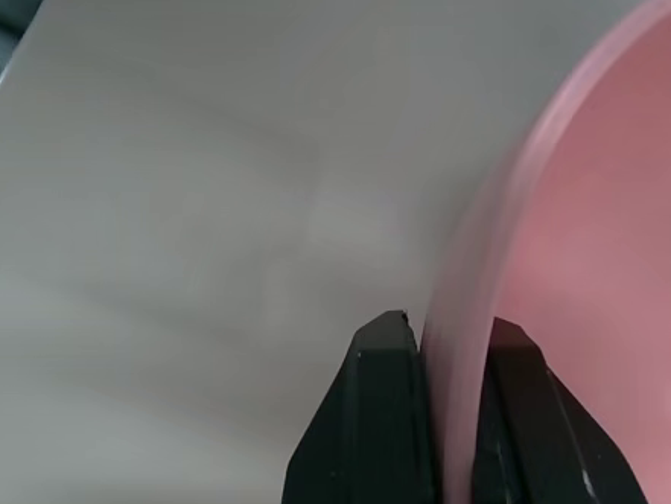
<question>Which is closer: the spot at (618, 247), the spot at (545, 465)?</question>
<answer>the spot at (545, 465)</answer>
<question>I need to know if the spot at (311, 201) is closer than 73 millimetres to the camera.</question>
<answer>nope</answer>
<question>The spot at (408, 462) — depth?</question>
<answer>60 millimetres</answer>
<question>How much distance lies between the spot at (370, 462) and the spot at (618, 247), point to point?</question>
<answer>80 millimetres</answer>
